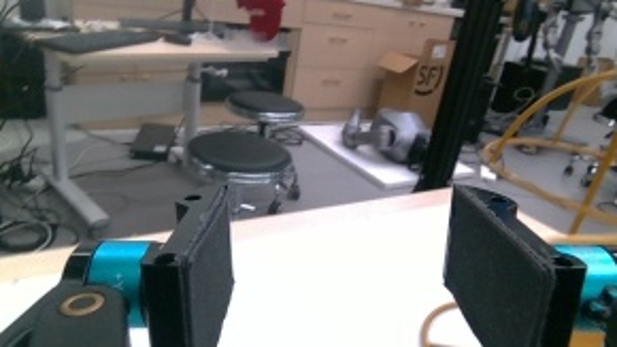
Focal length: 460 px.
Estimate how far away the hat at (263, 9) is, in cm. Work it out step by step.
Actual size ≈ 13.4 cm
Opposite edges: (249, 17), (281, 0)
Size in pixels = √((281 − 249)² + (17 − 0)²) = 36 px
Depth = focal length × actual size / size in pixels = 460 × 13.4 / 36 = 171.2 cm
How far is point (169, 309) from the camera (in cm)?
7.6
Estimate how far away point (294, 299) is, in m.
0.441
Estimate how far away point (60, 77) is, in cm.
166.5
